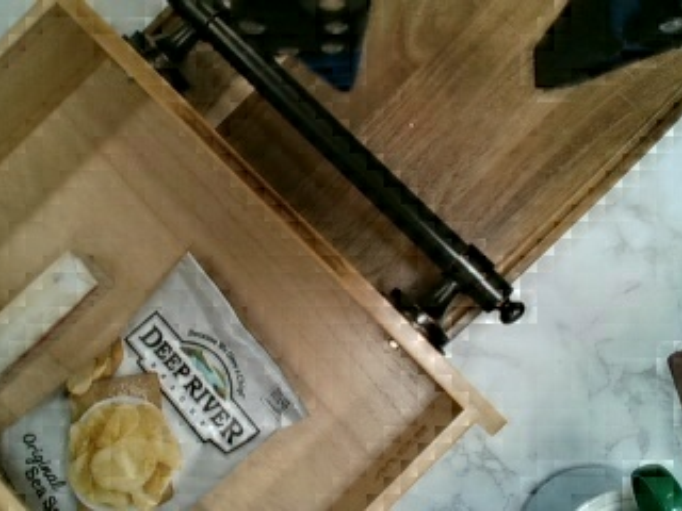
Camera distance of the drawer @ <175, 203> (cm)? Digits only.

45.3

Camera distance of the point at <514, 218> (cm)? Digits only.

45.6

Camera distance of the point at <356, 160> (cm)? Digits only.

39.2

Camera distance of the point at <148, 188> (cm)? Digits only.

45.4

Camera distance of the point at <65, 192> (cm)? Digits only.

45.6

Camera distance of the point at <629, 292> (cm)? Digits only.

45.7

